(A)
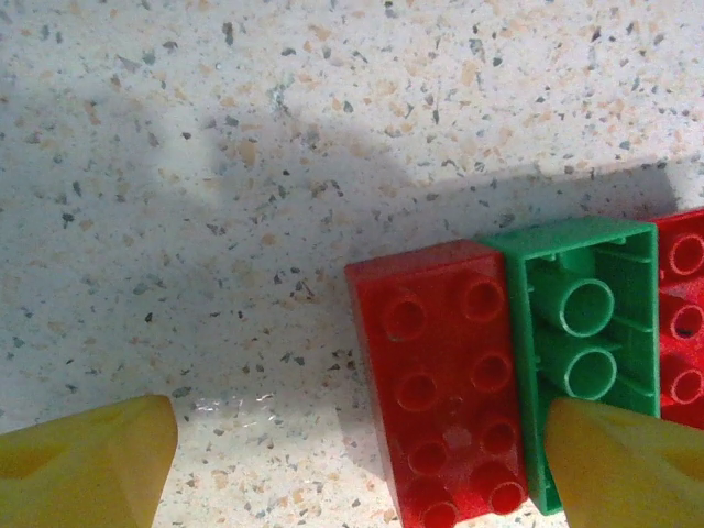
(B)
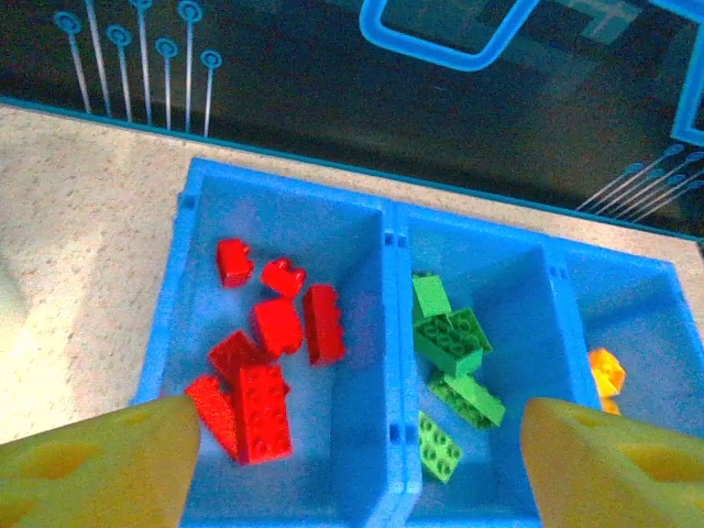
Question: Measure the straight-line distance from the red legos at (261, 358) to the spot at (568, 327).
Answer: Approximately 24.2 centimeters

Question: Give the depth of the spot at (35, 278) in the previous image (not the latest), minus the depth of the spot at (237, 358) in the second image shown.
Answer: -23.4 centimeters

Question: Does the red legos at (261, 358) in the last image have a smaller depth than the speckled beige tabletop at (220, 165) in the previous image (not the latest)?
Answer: Nope

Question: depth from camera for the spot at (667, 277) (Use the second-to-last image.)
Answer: Approximately 9.6 centimeters

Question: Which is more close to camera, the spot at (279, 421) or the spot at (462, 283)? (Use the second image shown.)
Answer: The spot at (279, 421)

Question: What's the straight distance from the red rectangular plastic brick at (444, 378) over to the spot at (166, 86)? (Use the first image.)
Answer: Approximately 8.5 centimeters

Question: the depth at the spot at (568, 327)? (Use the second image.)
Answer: Approximately 33.6 centimeters

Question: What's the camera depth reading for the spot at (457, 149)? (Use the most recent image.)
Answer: Approximately 49.1 centimeters

